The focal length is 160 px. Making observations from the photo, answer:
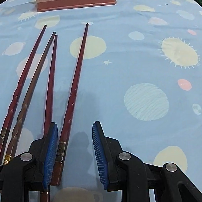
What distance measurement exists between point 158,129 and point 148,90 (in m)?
0.046

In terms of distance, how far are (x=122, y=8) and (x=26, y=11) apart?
23.1 cm

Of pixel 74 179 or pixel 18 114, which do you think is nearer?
pixel 74 179

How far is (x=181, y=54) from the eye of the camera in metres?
0.201

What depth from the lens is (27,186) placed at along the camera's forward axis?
6.2 centimetres

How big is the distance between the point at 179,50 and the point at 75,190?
0.222 metres

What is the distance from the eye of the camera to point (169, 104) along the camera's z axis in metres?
0.157

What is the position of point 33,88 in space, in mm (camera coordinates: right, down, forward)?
(-79, -14, 171)

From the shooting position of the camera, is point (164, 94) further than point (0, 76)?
No

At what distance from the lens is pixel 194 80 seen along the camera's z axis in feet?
0.573

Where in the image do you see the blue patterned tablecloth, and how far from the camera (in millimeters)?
(161, 60), 193 millimeters

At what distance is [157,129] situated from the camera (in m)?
0.143

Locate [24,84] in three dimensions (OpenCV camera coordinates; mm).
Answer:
(-94, -19, 175)

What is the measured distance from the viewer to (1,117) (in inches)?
5.91

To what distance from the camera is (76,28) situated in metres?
0.238

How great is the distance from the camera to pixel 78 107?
0.158 metres

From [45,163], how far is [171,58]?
19.7 centimetres

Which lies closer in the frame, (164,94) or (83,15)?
(164,94)
